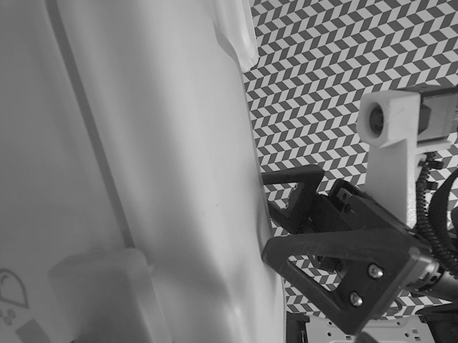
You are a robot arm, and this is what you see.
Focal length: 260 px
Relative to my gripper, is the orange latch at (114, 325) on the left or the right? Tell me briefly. Left!
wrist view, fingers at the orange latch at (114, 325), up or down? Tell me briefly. Shift up.
